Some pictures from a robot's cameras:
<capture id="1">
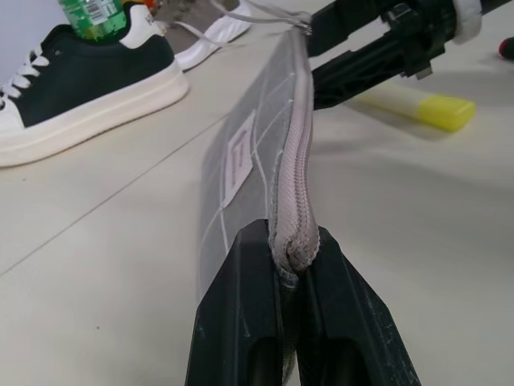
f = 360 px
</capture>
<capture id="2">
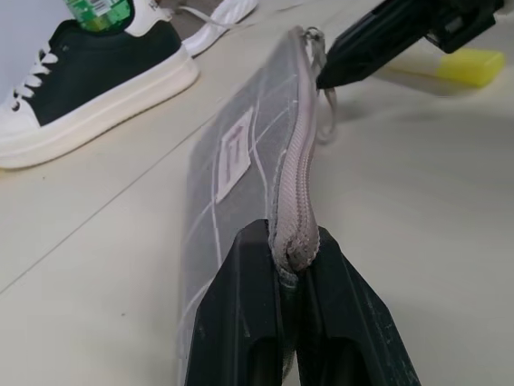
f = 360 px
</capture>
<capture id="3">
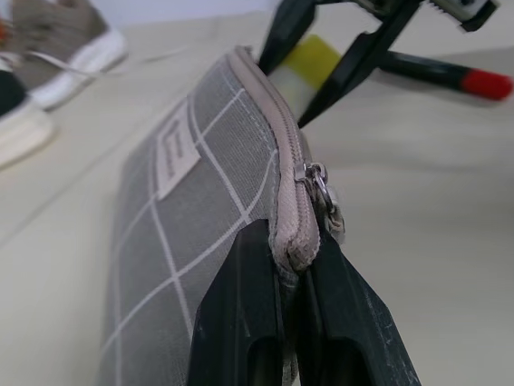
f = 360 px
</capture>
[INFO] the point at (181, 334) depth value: 4.4 inches
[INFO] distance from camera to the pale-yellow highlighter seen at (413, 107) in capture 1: 11.5 inches
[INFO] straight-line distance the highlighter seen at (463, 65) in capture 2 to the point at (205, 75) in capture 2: 10.9 inches
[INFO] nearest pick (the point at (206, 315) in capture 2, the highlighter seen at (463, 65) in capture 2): The point at (206, 315) in capture 2
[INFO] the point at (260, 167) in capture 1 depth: 4.9 inches
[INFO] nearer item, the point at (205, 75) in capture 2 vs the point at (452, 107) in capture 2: The point at (452, 107) in capture 2
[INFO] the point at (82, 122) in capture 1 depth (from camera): 14.9 inches
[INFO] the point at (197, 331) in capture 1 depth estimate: 2.4 inches
